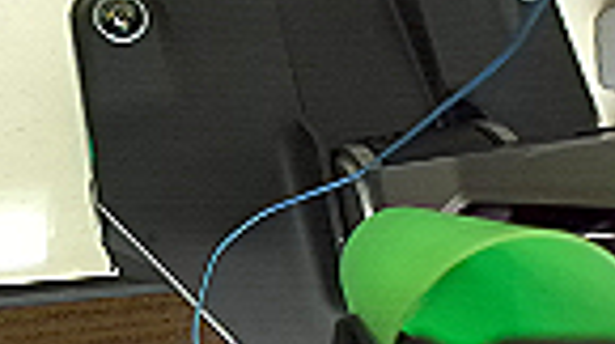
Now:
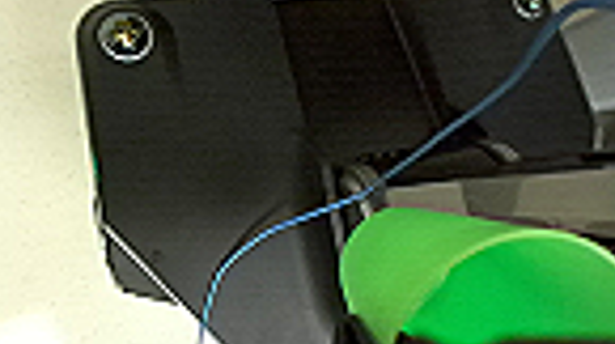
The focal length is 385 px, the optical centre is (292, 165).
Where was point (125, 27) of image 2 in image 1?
[120, 7]
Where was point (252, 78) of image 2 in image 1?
[247, 58]
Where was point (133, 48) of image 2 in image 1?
[127, 27]
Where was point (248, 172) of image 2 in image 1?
[244, 151]
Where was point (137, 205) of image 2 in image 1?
[133, 186]
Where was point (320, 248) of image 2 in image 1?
[317, 227]
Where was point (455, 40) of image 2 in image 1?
[453, 21]
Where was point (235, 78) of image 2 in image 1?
[230, 58]
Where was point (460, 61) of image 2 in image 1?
[457, 42]
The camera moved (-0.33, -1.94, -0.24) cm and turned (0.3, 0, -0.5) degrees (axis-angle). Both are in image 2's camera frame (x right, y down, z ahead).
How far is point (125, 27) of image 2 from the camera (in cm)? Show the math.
Same point in image 1: (120, 7)
Lens distortion: small
Corrected for the turn = (120, 7) rotated by (-0.3, 0, 0.5) degrees = (122, 8)
Disparity in y = 8 - 27 = -19 px
Pixels from centre = 8 - 165 = -157 px
Depth = (focal length × move down - pixels from centre × move ahead) / disparity = (385 × (-1.94) - (-157) × (-0.24)) / (-19) = (-746.9 - 37.68) / (-19) = -784.58 / (-19) = 41.3 cm
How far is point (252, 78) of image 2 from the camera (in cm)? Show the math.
Same point in image 1: (247, 58)
Lens distortion: small
Corrected for the turn = (247, 58) rotated by (-0.3, 0, 0.5) degrees = (248, 60)
Disparity in y = 60 - 78 = -18 px
Pixels from centre = 60 - 165 = -105 px
Depth = (focal length × move down - pixels from centre × move ahead) / disparity = (385 × (-1.94) - (-105) × (-0.24)) / (-18) = (-746.9 - 25.2) / (-18) = -772.1 / (-18) = 42.9 cm
